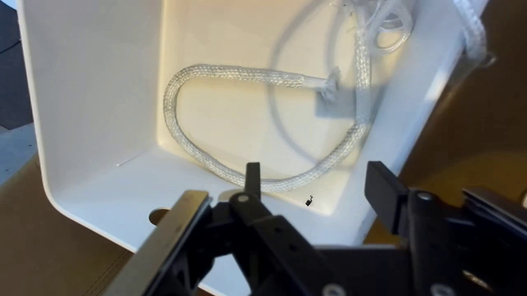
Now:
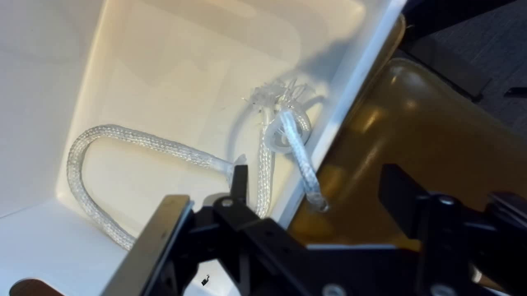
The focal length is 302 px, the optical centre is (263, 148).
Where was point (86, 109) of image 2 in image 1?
[171, 52]
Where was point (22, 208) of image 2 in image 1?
[134, 156]
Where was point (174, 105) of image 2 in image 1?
[256, 28]
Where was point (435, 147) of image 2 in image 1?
out of view
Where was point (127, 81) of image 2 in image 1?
[205, 13]
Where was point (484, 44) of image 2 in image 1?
out of view
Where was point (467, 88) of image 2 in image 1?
out of view
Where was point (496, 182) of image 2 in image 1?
out of view
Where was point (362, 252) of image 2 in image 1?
on the gripper
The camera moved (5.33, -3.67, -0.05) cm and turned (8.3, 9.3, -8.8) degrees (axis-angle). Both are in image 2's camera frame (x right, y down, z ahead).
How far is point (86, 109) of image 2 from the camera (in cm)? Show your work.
Same point in image 1: (171, 52)
Lens distortion: small
With the camera's turn undone = (171, 52) rotated by (-8.3, -9.3, 8.8) degrees = (132, 77)
Disparity in x = 132 - 86 = 46 px
Pixels from centre = 132 - 263 = -131 px
Depth = (focal length × move right - pixels from centre × move ahead) / disparity = (302 × 5.33 - (-131) × (-0.05)) / 46 = (1609.66 - 6.55) / 46 = 1603.11 / 46 = 34.9 cm
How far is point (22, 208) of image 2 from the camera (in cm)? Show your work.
Same point in image 1: (134, 156)
Lens distortion: small
With the camera's turn undone = (134, 156) rotated by (-8.3, -9.3, 8.8) degrees = (66, 177)
Disparity in x = 66 - 22 = 44 px
Pixels from centre = 66 - 263 = -197 px
Depth = (focal length × move right - pixels from centre × move ahead) / disparity = (302 × 5.33 - (-197) × (-0.05)) / 44 = (1609.66 - 9.85) / 44 = 1599.81 / 44 = 36.4 cm
